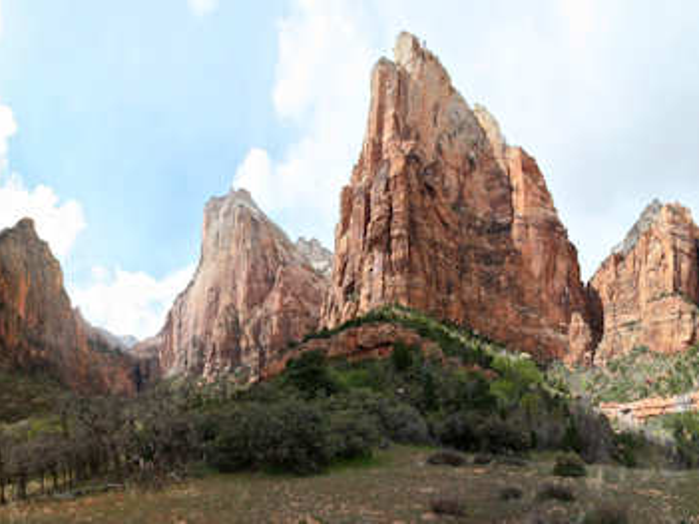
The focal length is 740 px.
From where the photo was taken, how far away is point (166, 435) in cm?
3819

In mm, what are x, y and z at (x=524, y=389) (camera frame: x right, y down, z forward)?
(17709, 13877, 86242)

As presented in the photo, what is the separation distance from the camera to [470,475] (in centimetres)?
3279

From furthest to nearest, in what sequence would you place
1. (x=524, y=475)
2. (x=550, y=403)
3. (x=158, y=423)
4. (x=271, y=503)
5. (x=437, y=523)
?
(x=550, y=403)
(x=158, y=423)
(x=524, y=475)
(x=271, y=503)
(x=437, y=523)

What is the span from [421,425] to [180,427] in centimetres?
1772

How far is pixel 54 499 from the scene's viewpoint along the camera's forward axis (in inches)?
1199

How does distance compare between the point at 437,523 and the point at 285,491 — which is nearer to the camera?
the point at 437,523

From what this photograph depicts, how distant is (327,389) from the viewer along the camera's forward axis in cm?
6587

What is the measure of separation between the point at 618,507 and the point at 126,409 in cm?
3074

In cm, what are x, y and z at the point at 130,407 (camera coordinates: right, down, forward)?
(-1307, 878, 4245)

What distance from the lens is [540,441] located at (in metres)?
51.7

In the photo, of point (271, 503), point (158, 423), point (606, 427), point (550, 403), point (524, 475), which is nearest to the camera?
point (271, 503)

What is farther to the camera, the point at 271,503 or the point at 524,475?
the point at 524,475

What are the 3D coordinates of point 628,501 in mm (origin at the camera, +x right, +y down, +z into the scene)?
(7000, 6346, 21787)

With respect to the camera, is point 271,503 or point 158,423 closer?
point 271,503

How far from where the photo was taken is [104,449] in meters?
40.8

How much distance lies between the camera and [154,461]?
37.6 meters

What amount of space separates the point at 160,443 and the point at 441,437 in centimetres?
2000

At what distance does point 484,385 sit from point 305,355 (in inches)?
723

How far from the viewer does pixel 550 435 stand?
173ft

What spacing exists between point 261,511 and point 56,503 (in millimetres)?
10726

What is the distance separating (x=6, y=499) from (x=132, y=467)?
694cm

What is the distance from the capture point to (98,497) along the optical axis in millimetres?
30420
